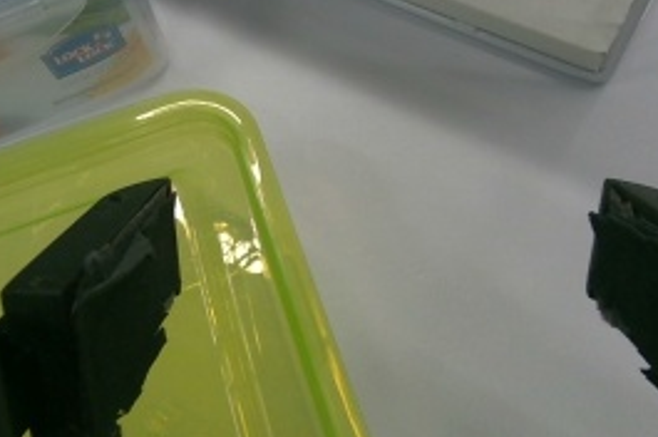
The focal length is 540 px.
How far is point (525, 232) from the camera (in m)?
0.186
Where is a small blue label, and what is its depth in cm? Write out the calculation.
Pixel: (95, 45)
Opposite edges: (51, 66), (118, 32)
Apparent size = √((118 - 51)² + (66 - 32)²) = 75 px
Physical size ≈ 3.0 cm
Distance = focal length × physical size / apparent size = 540 × 3.0 / 75 = 21.6 cm
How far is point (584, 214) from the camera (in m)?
0.187
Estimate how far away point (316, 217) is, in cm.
19.6
